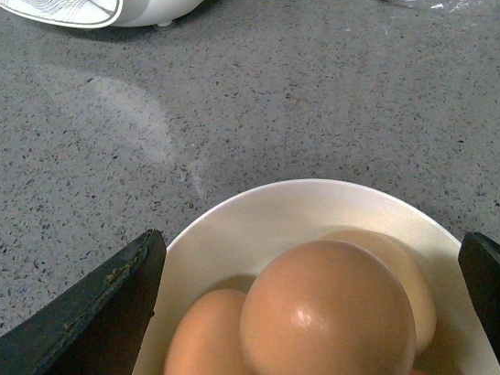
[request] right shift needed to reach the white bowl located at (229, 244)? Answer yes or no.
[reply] no
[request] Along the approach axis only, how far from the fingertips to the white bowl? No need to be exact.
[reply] The along-axis distance from the fingertips to the white bowl works out to 3 cm.
